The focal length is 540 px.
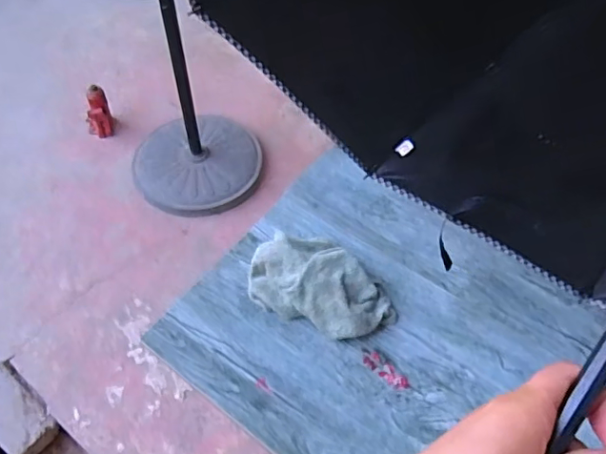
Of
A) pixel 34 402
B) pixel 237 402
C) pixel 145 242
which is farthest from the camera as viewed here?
pixel 145 242

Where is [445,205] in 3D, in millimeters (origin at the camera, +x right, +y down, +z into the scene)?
(191, -29, 768)

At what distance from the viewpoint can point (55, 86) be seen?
5.805 feet

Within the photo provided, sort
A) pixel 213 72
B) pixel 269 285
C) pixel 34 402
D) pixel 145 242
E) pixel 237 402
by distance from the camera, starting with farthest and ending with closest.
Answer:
pixel 213 72 > pixel 145 242 > pixel 34 402 > pixel 269 285 > pixel 237 402

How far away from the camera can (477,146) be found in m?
0.720

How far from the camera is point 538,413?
9.93 inches

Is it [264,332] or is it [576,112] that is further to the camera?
[264,332]

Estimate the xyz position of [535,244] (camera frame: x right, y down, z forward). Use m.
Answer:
(0.297, 0.023, 0.738)

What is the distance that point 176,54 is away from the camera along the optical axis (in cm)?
132.0

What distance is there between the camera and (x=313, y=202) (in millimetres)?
918

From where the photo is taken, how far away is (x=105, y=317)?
1.315 meters

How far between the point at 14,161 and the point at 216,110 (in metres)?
0.634

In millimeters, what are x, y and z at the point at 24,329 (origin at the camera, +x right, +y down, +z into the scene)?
(-677, 249, 1252)

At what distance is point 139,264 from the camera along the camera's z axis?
1401 mm

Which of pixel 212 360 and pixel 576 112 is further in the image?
pixel 212 360

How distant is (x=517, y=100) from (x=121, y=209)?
1119mm

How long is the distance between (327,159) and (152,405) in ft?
2.267

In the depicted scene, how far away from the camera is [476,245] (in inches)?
34.56

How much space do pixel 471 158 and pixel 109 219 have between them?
1065mm

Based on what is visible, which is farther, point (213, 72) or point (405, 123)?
point (213, 72)

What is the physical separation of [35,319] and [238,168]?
0.680 meters

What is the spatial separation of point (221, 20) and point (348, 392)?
495 mm

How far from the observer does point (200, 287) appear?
805 millimetres
